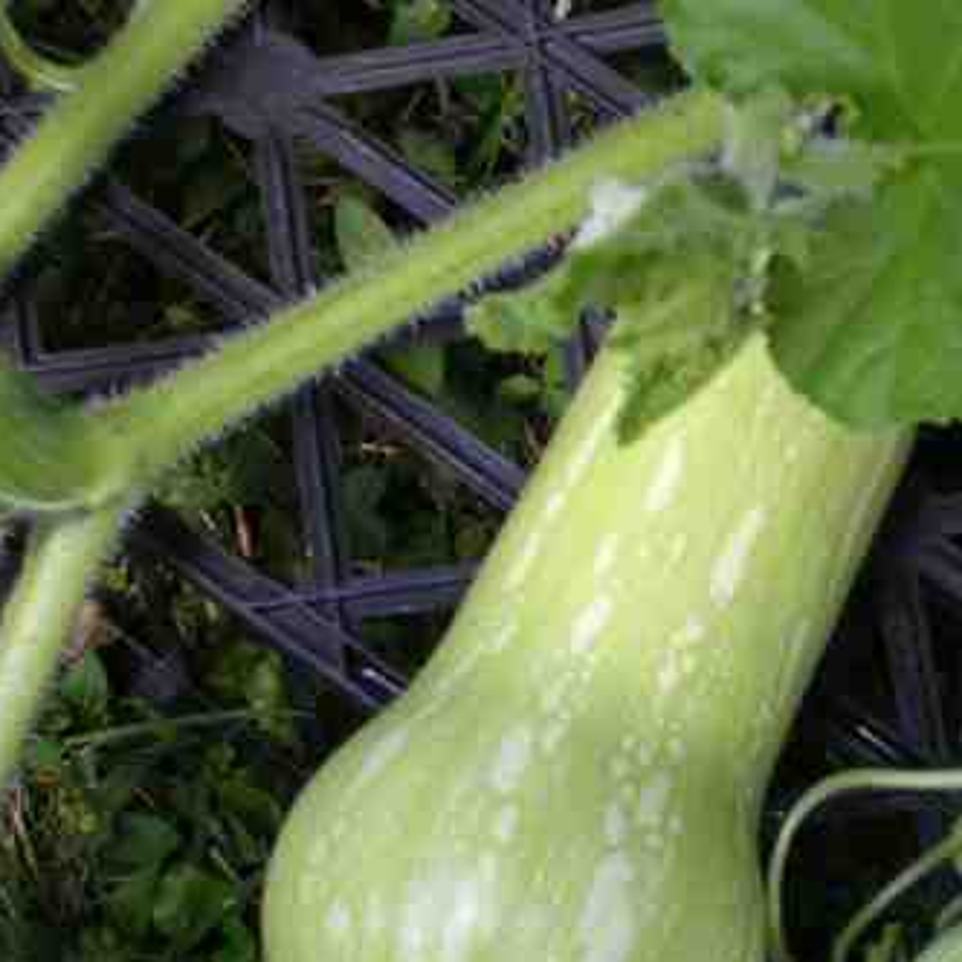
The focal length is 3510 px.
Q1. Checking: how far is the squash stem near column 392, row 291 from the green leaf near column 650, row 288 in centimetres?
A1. 15 cm

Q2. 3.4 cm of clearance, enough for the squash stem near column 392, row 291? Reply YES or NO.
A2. YES

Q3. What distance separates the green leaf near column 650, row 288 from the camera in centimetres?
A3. 62 cm

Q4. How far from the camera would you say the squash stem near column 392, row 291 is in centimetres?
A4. 75 cm

